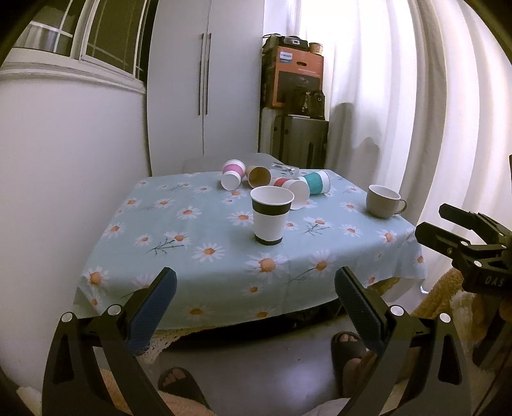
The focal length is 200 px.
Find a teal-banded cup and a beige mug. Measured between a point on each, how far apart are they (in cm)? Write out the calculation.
Teal-banded cup: pixel (319, 182), depth ≈ 53.8 cm
Beige mug: pixel (383, 201), depth ≈ 43.3 cm
Offset in the image plane ≈ 15.8 cm
Depth offset = 53.8 − 43.3 = 10.5 cm
Distance = √(offset in the image plane² + depth offset²) = √(15.8² + 10.5²) = 19.0 cm
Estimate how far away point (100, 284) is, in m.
0.242
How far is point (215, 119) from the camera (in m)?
1.551
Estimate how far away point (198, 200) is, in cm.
50.9
